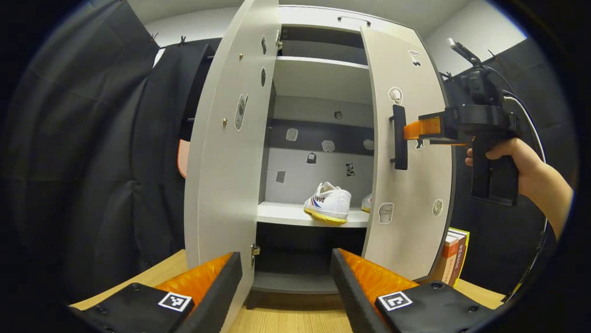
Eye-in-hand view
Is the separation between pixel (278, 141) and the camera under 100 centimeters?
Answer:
Yes
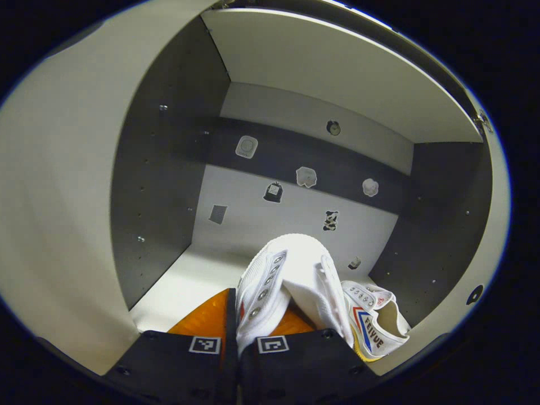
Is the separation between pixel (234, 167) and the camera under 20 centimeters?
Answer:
No
